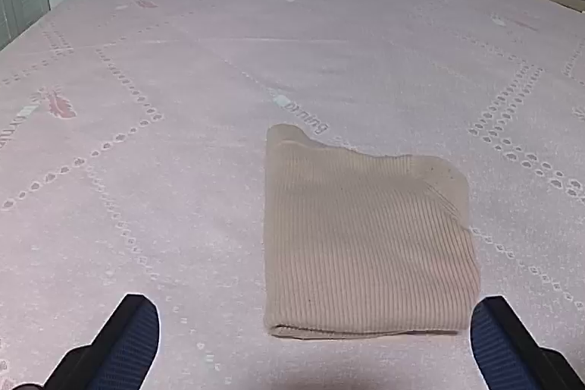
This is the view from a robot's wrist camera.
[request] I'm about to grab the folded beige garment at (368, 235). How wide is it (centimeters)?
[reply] 22.7 cm
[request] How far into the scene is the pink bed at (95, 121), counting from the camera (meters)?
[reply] 0.679 m
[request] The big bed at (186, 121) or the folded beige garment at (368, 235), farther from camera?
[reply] the big bed
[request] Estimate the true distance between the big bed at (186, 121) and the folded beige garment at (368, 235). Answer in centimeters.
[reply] 35.0 cm
